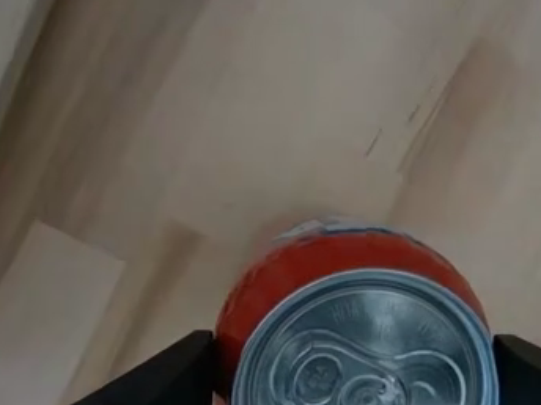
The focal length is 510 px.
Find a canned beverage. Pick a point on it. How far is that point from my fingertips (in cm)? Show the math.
Where the fingertips would meet: at (366, 362), depth ≈ 11.0 cm
Canned beverage: at (353, 333), depth ≈ 9.7 cm
Ahead = object depth - fingertip depth = 9.7 - 11.0 = -1.3 cm
Right of the fingertips ≈ -0.4 cm
Down from the fingertips ≈ -0.8 cm
Straight-line distance = sqrt(ahead^2 + right^2 + down^2) = sqrt((-1.3)^2 + (-0.4)^2 + (-0.8)^2) = 1.6 cm
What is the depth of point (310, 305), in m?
0.10
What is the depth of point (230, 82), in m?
0.22
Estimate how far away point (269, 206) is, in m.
0.23
